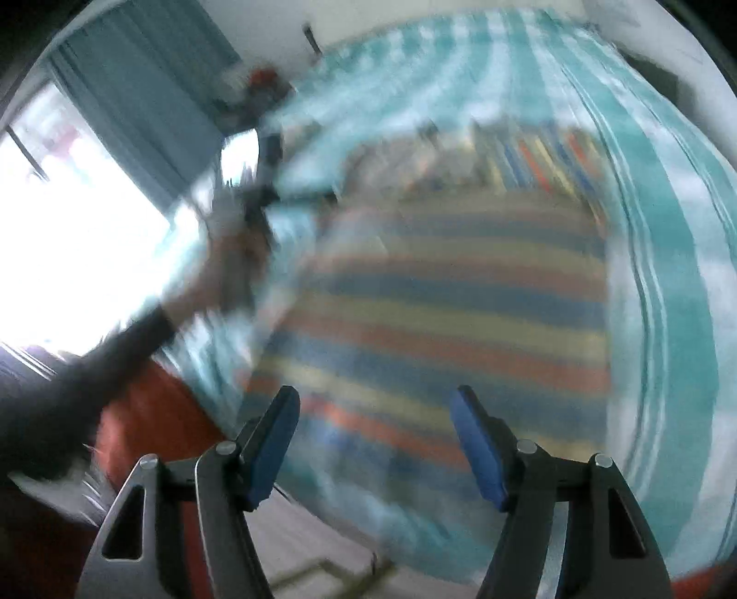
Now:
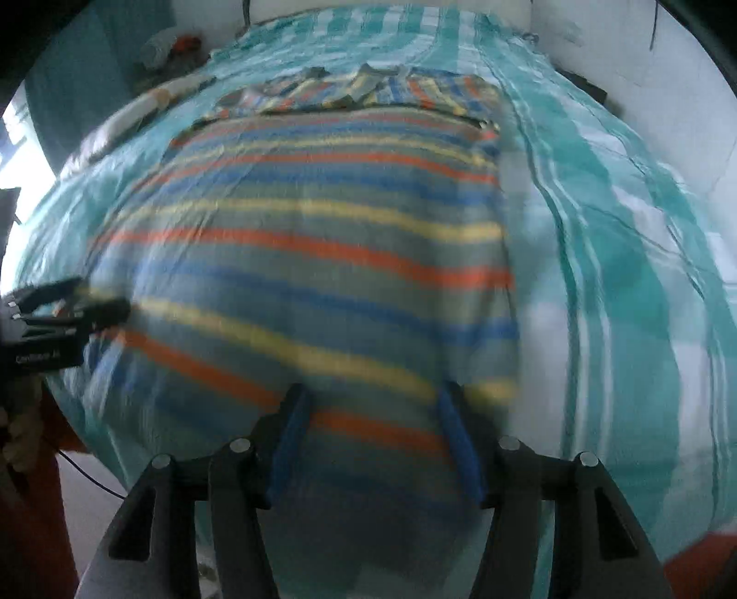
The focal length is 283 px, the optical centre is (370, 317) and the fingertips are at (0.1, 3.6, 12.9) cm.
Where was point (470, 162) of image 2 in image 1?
[589, 274]
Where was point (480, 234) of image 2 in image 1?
[590, 346]
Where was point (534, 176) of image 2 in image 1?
[633, 264]
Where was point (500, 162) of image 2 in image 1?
[607, 256]
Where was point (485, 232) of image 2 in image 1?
[594, 344]
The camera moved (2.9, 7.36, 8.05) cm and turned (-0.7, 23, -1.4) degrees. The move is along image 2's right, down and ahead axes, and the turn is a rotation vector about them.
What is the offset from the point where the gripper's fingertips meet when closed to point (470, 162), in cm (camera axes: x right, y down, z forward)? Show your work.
Match in image 1: (589, 274)
Lens distortion: too large to triangulate
Depth ≈ 17.9 cm
Right of the camera ≈ 7.4 cm
Down from the camera ≈ -11.5 cm
Offset = (right, down, depth) − fingertips = (7.4, -11.5, 17.9) − (0.1, 3.6, 12.9) = (7.3, -15.1, 5.0) cm
Between the fingers? no
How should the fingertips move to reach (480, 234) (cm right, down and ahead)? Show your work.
Match in image 1: (590, 346)
Lens distortion: too large to triangulate
Depth ≈ 14.6 cm
Right of the camera ≈ 6.2 cm
Down from the camera ≈ -4.7 cm
Offset = (right, down, depth) − fingertips = (6.2, -4.7, 14.6) − (0.1, 3.6, 12.9) = (6.1, -8.3, 1.7) cm
Between the fingers? no
